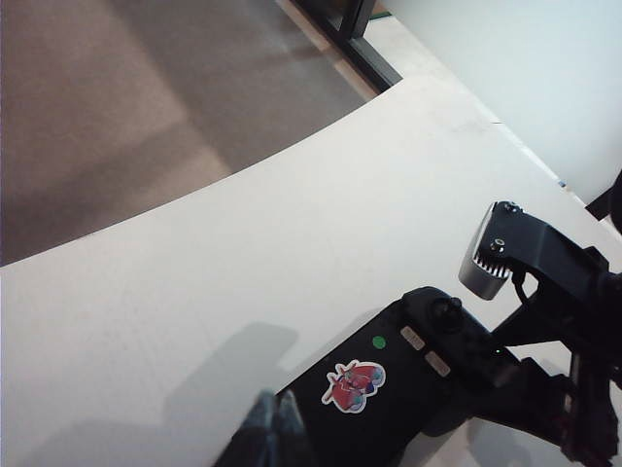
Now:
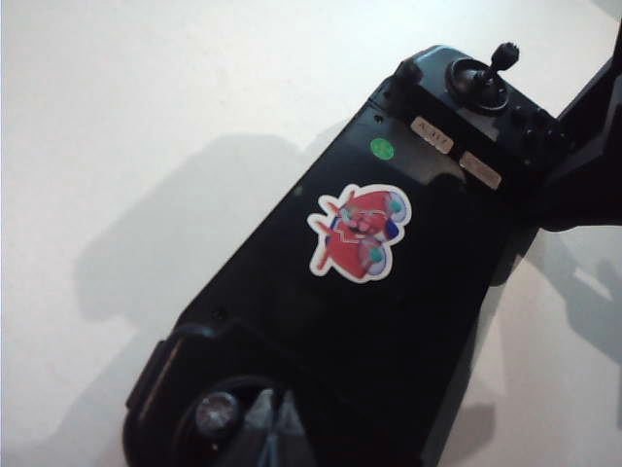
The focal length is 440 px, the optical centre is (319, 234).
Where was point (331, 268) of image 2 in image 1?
[332, 401]
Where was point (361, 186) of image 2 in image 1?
[360, 361]
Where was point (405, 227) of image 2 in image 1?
[378, 388]
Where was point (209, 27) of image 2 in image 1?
[316, 251]
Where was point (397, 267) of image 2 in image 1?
[366, 409]
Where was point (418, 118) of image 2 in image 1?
[406, 327]
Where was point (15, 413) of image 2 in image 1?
[193, 423]
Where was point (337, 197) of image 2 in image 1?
[346, 365]
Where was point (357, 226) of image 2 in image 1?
[351, 382]
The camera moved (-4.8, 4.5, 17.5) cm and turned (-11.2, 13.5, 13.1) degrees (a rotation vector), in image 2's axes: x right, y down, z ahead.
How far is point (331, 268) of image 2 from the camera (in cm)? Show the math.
In image 1: (332, 401)
Lens distortion: small
Without the rotation = (332, 401) rotated by (11.2, -13.5, -13.1) degrees = (257, 315)
Disparity in x = 257 - 331 = -74 px
Pixels from centre = 257 - 319 = -62 px
Depth = (focal length * move right - pixels from centre * move ahead) / disparity = (440 * (-4.8) - (-62) * 17.5) / (-74) = (-2112 - (-1085)) / (-74) = -1027 / (-74) = 13.9 cm
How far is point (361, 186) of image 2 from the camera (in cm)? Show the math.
In image 1: (360, 361)
Lens distortion: small
Without the rotation = (360, 361) rotated by (11.2, -13.5, -13.1) degrees = (274, 272)
Disparity in x = 274 - 361 = -87 px
Pixels from centre = 274 - 319 = -45 px
Depth = (focal length * move right - pixels from centre * move ahead) / disparity = (440 * (-4.8) - (-45) * 17.5) / (-87) = (-2112 - (-787.5)) / (-87) = -1324.5 / (-87) = 15.2 cm
